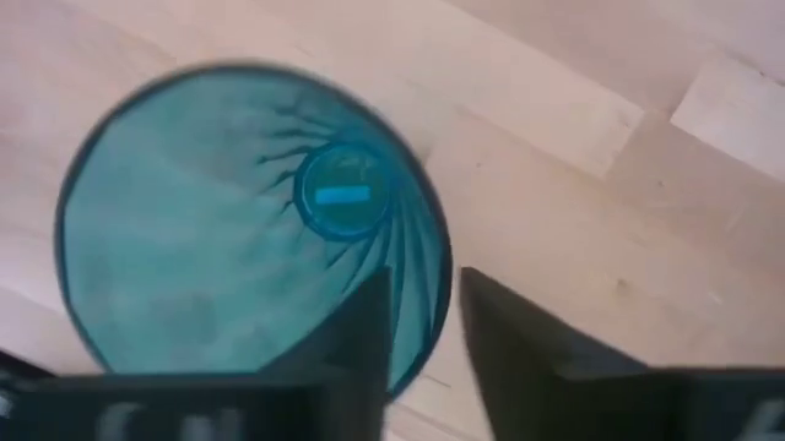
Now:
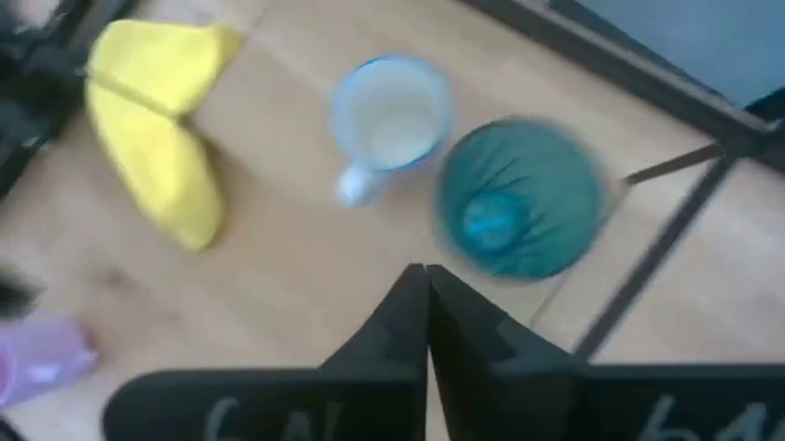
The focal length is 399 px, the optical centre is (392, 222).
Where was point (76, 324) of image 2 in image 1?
out of view
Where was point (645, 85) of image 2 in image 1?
out of view
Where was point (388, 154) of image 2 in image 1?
out of view
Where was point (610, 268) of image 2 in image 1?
out of view
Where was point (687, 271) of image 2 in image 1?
out of view
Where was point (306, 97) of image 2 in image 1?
out of view
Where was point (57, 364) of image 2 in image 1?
out of view
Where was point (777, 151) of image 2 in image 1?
out of view
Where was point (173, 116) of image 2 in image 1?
out of view
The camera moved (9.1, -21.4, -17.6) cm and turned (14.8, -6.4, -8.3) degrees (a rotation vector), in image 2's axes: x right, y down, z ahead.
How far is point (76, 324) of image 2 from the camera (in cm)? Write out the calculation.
In image 1: out of view, so can't triangulate
Estimated depth ≈ 47.6 cm
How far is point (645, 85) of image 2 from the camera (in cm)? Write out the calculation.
In image 1: out of view, so can't triangulate
Estimated depth ≈ 40.2 cm
